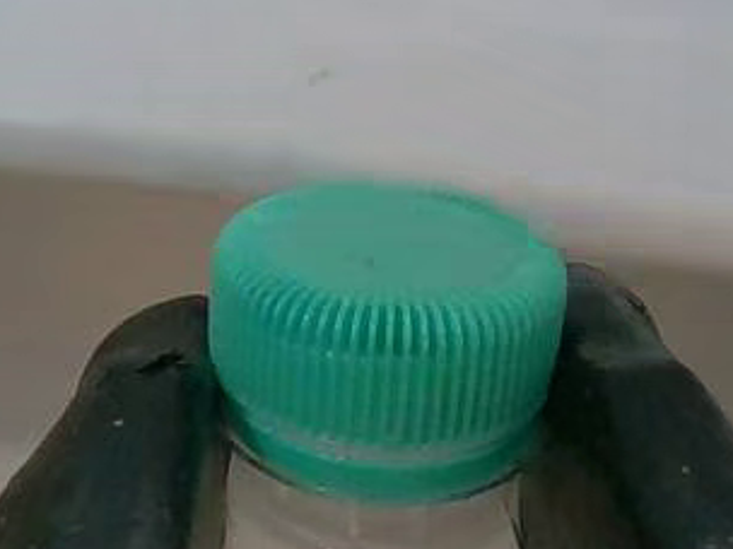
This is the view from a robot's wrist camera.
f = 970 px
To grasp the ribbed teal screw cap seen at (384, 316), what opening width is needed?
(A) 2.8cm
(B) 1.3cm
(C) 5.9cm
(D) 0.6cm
(A) 2.8cm
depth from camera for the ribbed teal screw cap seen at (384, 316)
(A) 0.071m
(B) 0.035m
(A) 0.071m
